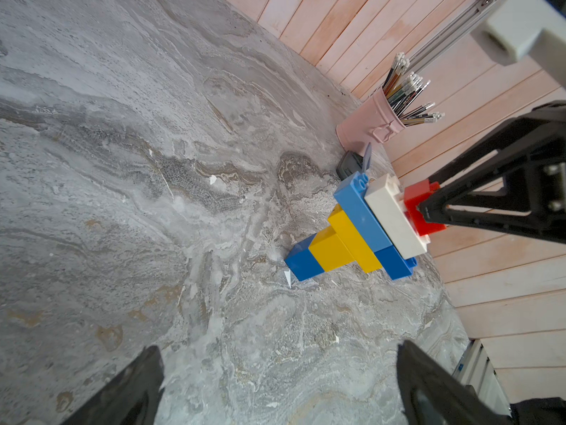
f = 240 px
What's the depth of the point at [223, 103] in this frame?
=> 31.3 cm
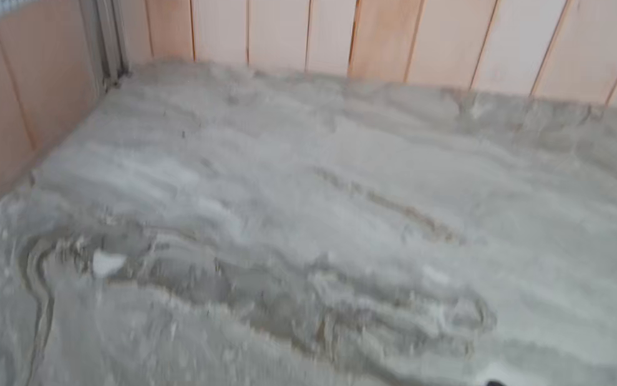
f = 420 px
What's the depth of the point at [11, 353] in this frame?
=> 19.9 cm
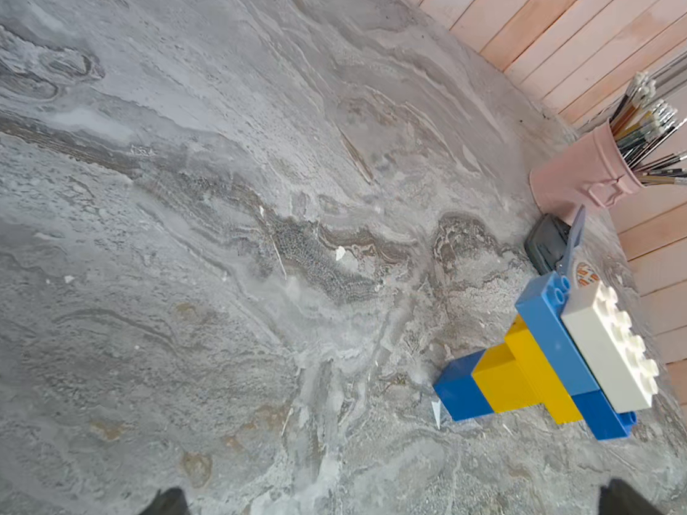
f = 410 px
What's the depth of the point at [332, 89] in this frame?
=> 37.2 cm
